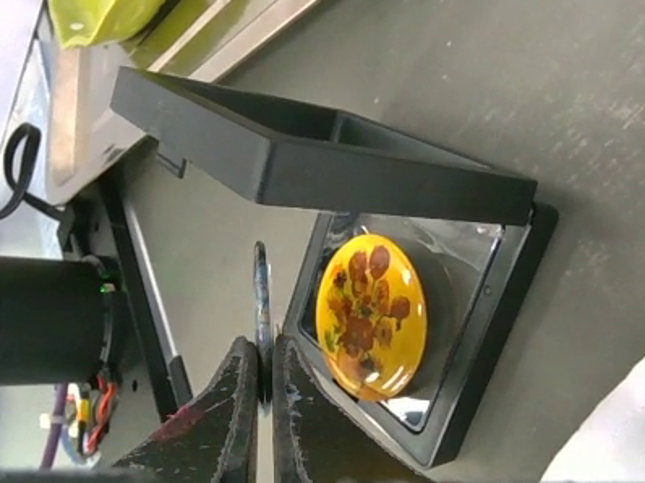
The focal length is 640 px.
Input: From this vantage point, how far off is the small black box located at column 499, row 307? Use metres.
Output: I'd estimate 0.143 metres.
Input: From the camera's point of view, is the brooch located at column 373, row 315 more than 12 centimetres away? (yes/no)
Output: yes
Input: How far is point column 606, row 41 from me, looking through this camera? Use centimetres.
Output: Roughly 13.8 centimetres.
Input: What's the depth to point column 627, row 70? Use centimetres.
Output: Approximately 13.4 centimetres.
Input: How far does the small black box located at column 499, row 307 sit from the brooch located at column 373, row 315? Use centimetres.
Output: Just about 3.3 centimetres.
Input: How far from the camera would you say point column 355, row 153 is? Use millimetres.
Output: That's 103 millimetres.
